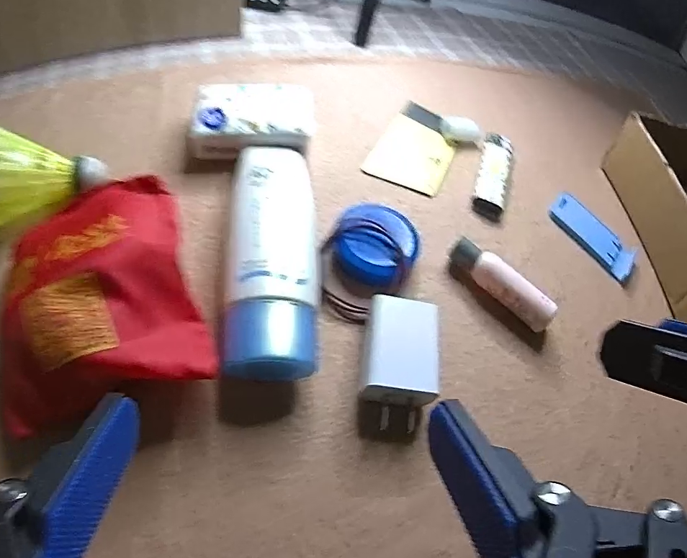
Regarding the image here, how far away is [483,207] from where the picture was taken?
332 mm

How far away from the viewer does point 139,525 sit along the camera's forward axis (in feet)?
0.590

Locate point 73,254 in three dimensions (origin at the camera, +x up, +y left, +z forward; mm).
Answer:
(13, 139, 197)

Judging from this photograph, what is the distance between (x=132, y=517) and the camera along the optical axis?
0.181 metres

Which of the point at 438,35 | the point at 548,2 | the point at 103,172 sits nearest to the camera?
the point at 103,172

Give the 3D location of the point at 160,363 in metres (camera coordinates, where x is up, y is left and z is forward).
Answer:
(-0.040, 0.086, 0.194)

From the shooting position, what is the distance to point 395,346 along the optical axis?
9.19 inches

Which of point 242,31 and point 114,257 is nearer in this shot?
point 114,257

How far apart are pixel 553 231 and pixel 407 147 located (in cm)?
14.0

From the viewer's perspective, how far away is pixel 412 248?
0.276m

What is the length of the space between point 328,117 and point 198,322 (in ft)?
0.711

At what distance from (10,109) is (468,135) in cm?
43.3

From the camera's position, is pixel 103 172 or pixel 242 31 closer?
pixel 103 172

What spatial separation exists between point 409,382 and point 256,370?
0.260 ft

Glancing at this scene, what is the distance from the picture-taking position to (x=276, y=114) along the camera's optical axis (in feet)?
1.017

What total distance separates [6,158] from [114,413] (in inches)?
9.27

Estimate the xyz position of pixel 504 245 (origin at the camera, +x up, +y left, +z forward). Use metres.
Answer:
(0.024, -0.121, 0.315)

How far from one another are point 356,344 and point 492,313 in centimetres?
9.6

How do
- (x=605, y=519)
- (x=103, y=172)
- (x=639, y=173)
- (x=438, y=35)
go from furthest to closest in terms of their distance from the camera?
1. (x=438, y=35)
2. (x=639, y=173)
3. (x=103, y=172)
4. (x=605, y=519)

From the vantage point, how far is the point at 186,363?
0.200 meters

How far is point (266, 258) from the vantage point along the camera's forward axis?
0.244 metres

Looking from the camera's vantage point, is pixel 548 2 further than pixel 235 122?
Yes

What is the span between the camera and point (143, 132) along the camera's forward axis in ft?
1.040
